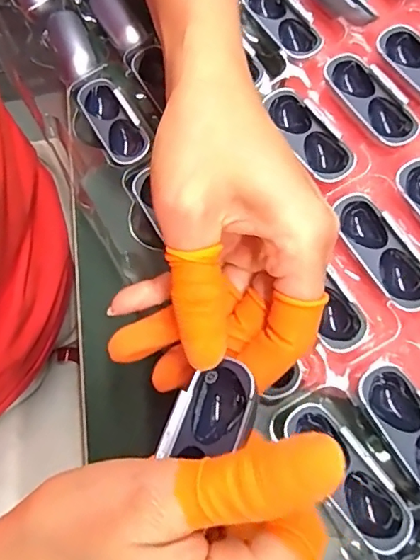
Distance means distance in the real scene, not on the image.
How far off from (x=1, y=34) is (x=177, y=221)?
0.698 ft

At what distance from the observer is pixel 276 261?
0.603 feet

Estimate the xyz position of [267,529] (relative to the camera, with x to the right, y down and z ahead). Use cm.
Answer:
(1.6, 7.3, 17.4)

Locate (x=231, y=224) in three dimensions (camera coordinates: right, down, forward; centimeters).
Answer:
(0.7, -2.0, 18.6)

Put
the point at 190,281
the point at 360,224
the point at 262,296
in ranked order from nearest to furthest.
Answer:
the point at 190,281, the point at 262,296, the point at 360,224

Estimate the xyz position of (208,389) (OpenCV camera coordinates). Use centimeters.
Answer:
(-0.2, 3.8, 20.0)

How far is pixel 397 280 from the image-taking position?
0.264m

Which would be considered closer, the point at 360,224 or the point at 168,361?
the point at 168,361

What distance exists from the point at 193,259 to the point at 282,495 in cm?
7.2

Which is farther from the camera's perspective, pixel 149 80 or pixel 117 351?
pixel 149 80

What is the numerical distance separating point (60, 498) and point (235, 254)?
0.106 metres

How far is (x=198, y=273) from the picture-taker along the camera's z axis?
0.179 meters

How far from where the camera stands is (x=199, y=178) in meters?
0.178

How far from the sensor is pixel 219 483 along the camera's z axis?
158mm

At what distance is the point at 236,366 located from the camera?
0.192m

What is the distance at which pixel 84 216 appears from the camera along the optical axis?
29.7 centimetres

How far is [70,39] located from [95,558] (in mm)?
274

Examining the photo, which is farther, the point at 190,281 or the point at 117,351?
the point at 117,351

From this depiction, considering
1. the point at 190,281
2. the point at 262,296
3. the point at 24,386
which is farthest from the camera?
the point at 24,386

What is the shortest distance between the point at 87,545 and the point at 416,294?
0.593ft

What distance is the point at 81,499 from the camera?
16.7cm

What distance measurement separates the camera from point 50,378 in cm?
49.4
